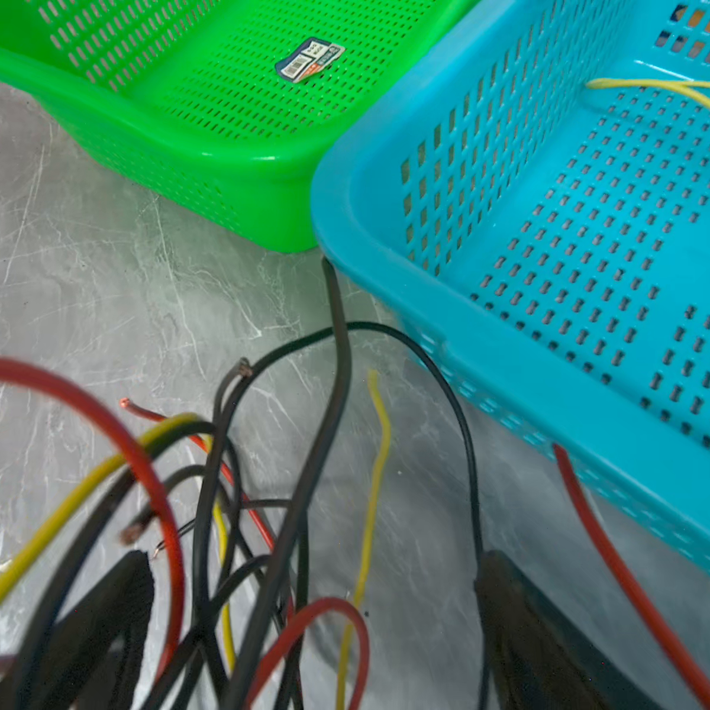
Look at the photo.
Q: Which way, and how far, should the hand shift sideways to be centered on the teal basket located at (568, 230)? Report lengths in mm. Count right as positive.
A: +142
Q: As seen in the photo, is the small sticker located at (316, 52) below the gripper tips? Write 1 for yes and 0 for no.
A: 0
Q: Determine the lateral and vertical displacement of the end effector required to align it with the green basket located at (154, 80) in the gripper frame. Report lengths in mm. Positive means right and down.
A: [-137, -124]
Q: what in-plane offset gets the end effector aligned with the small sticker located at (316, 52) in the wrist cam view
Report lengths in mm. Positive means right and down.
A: [-7, -142]
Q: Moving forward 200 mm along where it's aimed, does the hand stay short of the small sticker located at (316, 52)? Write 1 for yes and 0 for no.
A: 1
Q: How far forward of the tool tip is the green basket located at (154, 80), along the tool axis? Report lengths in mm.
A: 310
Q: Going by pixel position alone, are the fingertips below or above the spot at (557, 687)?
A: above
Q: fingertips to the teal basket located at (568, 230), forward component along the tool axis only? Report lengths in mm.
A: 175
